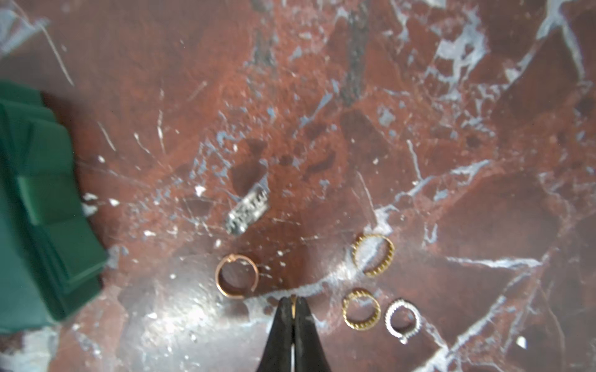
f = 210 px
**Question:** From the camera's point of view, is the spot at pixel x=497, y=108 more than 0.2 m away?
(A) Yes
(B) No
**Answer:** B

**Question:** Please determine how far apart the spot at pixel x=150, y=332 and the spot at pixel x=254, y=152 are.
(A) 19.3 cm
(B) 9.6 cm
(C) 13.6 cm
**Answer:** B

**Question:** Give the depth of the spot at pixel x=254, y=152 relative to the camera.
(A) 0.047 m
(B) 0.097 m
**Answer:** B

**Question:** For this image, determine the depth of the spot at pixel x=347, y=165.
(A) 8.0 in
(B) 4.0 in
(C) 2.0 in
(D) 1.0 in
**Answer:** B

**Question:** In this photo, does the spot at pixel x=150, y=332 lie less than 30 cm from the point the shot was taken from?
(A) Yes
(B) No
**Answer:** A

